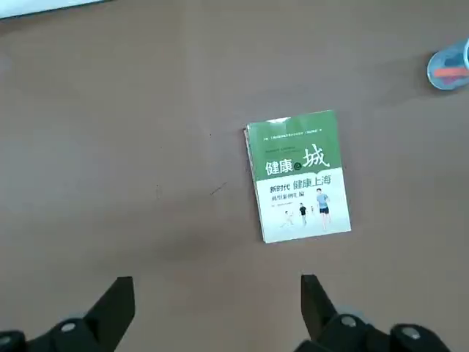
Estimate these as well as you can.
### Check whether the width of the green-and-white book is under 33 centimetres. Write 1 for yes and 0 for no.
1

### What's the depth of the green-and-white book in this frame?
55.8 centimetres

